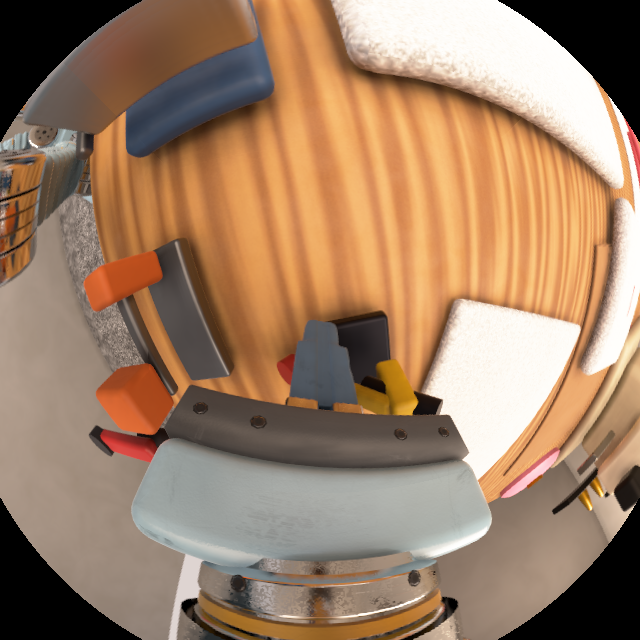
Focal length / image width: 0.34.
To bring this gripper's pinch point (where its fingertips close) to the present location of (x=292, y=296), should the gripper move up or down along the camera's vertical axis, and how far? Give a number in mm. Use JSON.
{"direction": "up", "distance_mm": 33}

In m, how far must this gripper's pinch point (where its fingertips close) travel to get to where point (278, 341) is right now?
0.062

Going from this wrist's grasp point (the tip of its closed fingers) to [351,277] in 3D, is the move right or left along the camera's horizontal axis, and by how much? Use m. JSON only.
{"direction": "right", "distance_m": 0.027}

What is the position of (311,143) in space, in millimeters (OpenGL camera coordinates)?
(-7, 137, -133)

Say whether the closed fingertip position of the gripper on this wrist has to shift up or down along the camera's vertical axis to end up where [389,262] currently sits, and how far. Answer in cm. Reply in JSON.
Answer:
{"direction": "up", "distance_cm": 6.1}

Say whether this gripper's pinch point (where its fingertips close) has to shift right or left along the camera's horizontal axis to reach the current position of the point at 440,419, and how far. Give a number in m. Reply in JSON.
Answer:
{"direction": "right", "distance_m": 0.045}

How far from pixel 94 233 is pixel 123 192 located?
141.9 cm

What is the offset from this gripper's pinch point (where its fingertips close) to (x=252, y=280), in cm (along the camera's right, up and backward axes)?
(-5.6, 4.6, -2.5)

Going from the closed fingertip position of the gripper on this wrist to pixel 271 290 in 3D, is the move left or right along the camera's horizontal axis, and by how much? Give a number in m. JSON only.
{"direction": "left", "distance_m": 0.040}

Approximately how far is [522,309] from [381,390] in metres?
0.225

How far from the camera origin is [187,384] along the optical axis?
0.226m

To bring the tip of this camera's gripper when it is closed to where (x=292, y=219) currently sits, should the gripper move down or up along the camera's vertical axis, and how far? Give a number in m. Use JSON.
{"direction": "up", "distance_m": 0.091}

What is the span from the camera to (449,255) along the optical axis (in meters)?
0.169

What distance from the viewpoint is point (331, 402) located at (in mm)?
82

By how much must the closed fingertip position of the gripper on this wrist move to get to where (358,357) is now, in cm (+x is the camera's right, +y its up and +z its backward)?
(3.4, -1.9, -3.0)

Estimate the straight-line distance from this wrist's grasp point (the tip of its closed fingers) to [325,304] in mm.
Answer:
44

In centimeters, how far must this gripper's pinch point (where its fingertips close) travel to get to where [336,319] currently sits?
3.4

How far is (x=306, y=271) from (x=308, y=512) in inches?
6.42

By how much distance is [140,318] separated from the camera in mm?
111

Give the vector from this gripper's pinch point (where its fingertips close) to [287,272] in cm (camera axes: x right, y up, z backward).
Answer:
(-2.5, 5.2, -2.3)
